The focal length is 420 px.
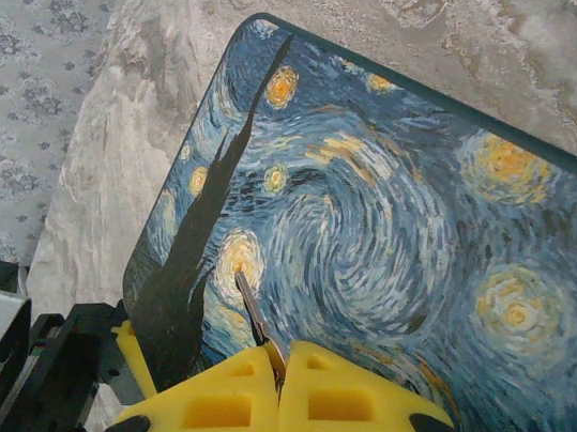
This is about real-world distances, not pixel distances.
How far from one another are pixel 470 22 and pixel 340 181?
4.37 inches

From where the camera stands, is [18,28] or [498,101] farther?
[18,28]

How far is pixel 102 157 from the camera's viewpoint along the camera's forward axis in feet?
1.414

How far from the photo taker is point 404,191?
8.9 cm

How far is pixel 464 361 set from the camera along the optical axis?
0.076m

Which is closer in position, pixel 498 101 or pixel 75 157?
pixel 498 101

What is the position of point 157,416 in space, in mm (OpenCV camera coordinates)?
(-20, 31, 63)

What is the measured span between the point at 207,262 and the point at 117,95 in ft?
1.189

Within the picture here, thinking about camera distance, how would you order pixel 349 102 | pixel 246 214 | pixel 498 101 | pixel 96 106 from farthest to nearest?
1. pixel 96 106
2. pixel 498 101
3. pixel 246 214
4. pixel 349 102

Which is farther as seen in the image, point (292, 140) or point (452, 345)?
point (292, 140)

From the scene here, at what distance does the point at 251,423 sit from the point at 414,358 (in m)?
0.036

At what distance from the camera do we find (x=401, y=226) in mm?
88

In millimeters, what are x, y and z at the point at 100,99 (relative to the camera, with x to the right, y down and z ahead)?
(-214, -132, 465)

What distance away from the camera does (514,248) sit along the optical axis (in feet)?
0.240

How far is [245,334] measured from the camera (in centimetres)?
11.5

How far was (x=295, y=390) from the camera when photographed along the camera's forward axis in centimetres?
7.1

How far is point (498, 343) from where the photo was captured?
0.073m

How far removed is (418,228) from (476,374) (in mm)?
29

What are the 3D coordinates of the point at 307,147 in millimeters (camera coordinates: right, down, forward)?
(5, -18, 109)

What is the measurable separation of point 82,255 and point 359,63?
16.06 inches

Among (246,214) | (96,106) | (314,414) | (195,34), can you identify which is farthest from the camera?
(96,106)

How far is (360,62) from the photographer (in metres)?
0.102
